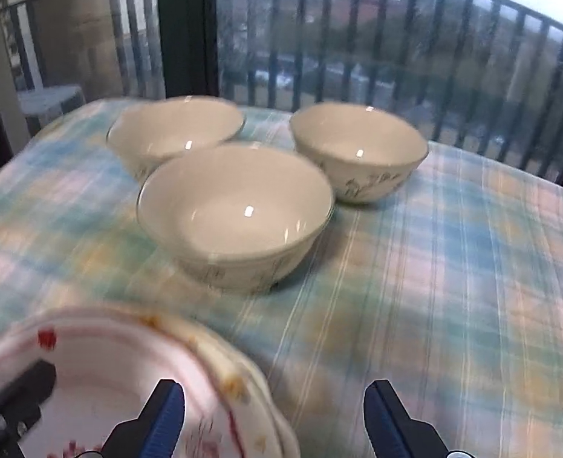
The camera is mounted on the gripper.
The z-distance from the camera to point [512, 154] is 22.6 inches.
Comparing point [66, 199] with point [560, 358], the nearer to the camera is point [560, 358].
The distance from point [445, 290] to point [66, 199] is 14.5 inches.
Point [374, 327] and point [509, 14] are 21.2 inches apart.
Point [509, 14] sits 16.9 inches from the camera.
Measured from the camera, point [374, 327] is 9.6 inches away.
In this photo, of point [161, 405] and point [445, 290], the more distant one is point [445, 290].
